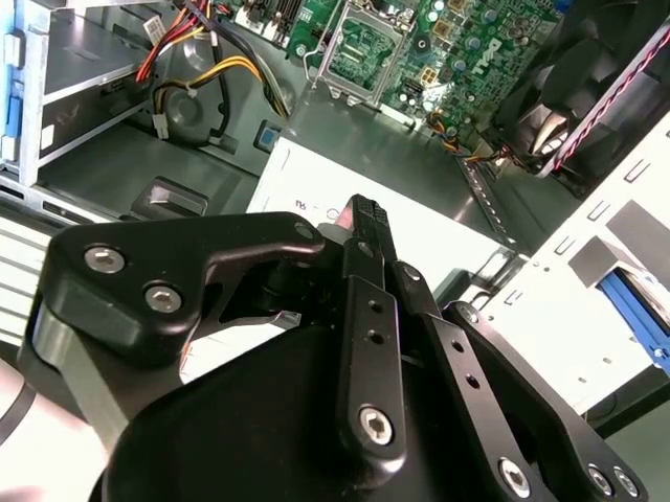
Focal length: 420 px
I want to know how far the disk at <632, 305> is from the camera. Report lengths in millimetres.
~335 mm
what depth is the surface at <643, 366> at
Report lengths in millimetres.
~483 mm
In terms of distance to the camera, which is greater: the surface at <489, 348> or the surface at <18, 187>?
the surface at <18, 187>
From where this photo was taken, how far away is the surface at <124, 116>? Report lengths in millimetres.
~297 mm
Can you tell how far the surface at <549, 275> is from the camera? Report lengths in millimetres.
~212 mm
the camera and the surface at <439, 478> less than 100 mm apart?
yes
How far into the scene is the surface at <341, 425>, counting from the camera? Report lengths in millimetres.
~61 mm
How far do you reckon the disk at <632, 305> is from the surface at <489, 348>? Report lengths in millimetres.
~307 mm
